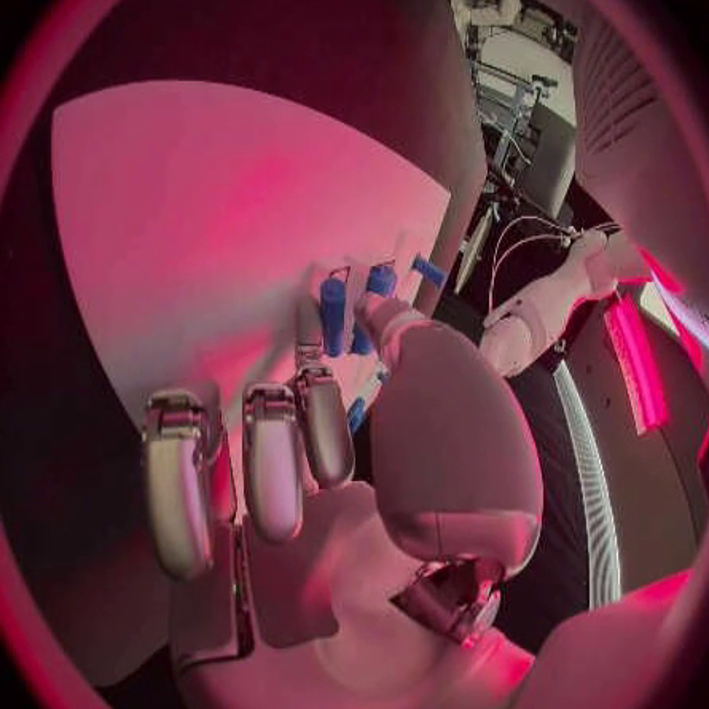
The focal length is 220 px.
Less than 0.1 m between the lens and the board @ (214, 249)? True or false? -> True
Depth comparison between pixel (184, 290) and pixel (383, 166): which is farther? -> Pixel (383, 166)
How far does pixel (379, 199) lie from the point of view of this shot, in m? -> 0.146 m
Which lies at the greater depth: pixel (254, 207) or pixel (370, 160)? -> Pixel (370, 160)
